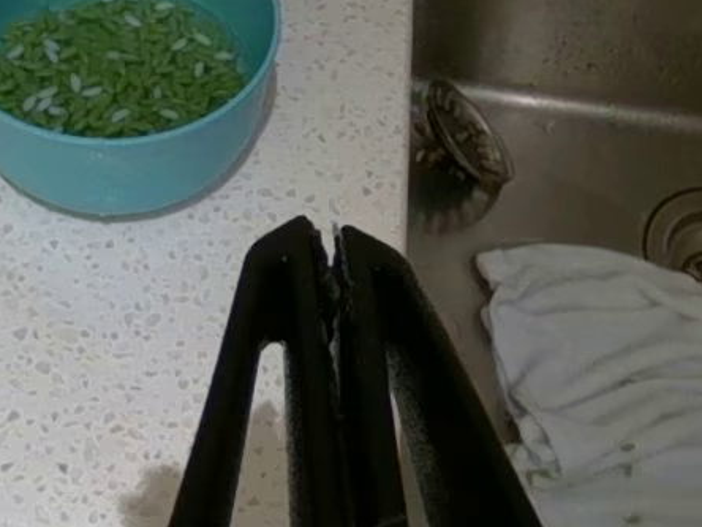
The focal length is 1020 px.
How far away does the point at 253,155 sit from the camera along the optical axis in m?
0.36

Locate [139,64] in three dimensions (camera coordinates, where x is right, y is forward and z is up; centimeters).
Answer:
(-7.3, 34.3, 6.8)

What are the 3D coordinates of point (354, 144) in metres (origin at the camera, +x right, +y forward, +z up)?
(0.000, 0.369, 0.042)

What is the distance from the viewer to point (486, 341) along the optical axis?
0.55 metres

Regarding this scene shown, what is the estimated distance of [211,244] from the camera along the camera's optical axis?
0.34m

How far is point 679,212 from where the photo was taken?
1.999 feet

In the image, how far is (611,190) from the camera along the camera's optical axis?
0.61 meters

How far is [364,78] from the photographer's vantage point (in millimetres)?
385

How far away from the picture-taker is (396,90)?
0.39 metres

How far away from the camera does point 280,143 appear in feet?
1.20

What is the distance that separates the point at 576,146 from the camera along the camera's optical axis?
61.7cm

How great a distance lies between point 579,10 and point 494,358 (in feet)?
0.64

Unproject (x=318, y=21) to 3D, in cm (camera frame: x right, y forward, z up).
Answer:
(-1.4, 39.5, 9.3)
